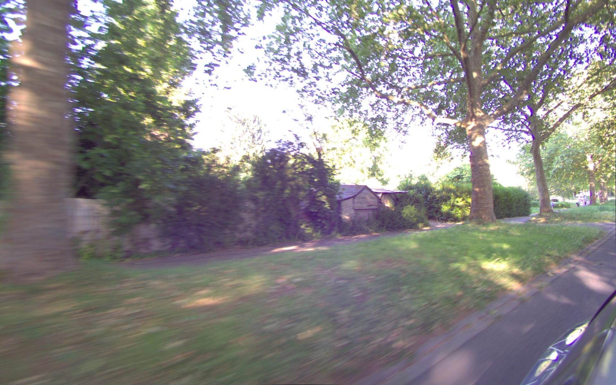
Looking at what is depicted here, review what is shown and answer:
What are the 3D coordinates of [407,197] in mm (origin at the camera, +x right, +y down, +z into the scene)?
(6368, 532, 19510)

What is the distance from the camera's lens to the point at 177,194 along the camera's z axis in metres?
9.00

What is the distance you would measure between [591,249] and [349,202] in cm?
922

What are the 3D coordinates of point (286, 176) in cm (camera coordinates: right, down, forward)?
(-68, -47, 1248)

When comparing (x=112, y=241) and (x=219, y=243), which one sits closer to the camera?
(x=112, y=241)

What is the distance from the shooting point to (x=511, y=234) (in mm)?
10082

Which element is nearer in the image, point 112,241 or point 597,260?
point 597,260

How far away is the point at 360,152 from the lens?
5705 cm

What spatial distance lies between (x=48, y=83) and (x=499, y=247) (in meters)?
8.58

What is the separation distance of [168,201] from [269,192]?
4.17m

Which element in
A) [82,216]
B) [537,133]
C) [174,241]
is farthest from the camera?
[537,133]

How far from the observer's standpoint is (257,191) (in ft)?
35.7

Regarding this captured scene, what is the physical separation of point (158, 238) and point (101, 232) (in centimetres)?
155

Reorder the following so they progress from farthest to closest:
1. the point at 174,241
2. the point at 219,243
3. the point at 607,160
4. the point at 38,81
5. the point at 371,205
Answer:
1. the point at 607,160
2. the point at 371,205
3. the point at 219,243
4. the point at 174,241
5. the point at 38,81

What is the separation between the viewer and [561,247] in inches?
306

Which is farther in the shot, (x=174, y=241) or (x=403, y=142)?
(x=403, y=142)

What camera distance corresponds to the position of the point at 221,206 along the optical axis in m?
10.1

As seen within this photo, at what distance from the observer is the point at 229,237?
37.4ft

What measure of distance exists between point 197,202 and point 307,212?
5.48 m

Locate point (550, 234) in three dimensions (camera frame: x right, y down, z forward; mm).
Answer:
(7620, 1347, 9862)

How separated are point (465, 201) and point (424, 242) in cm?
1749

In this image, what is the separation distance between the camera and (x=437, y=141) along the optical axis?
23.0 meters

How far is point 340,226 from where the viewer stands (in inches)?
608
